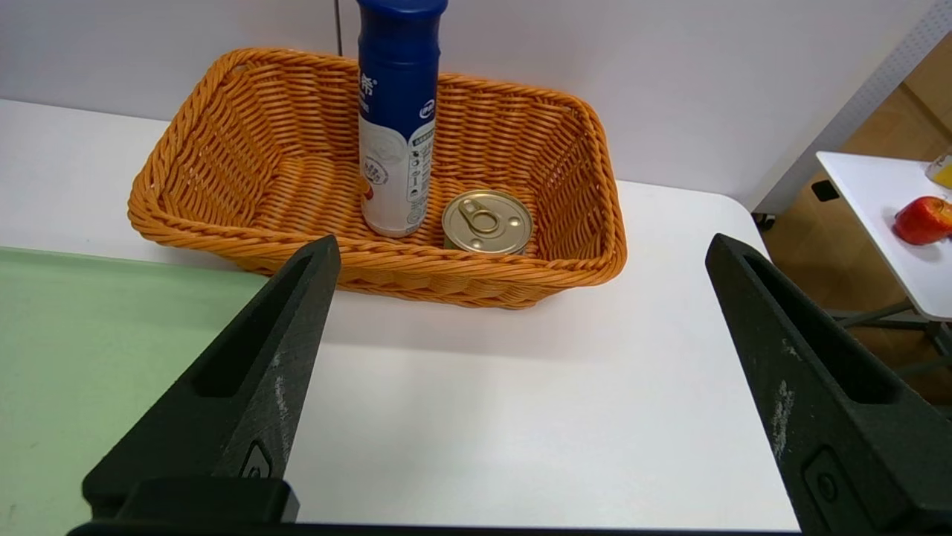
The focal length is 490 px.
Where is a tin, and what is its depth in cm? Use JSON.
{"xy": [487, 218], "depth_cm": 36.3}
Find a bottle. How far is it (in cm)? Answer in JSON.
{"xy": [398, 43], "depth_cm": 25.5}
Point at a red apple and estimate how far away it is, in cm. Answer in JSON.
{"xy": [924, 220], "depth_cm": 87.5}
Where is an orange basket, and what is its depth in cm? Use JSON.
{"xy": [249, 183], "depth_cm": 37.2}
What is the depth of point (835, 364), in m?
0.087
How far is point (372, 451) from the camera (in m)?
0.296
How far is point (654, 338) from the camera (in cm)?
38.6
